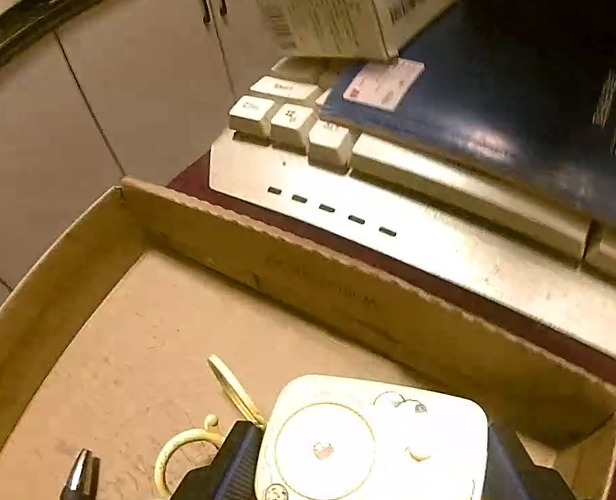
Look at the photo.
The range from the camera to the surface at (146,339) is 6 inches.
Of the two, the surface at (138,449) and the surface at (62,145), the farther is the surface at (62,145).
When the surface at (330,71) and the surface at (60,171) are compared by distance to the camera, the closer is the surface at (330,71).
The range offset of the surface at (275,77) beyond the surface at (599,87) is 3 inches.
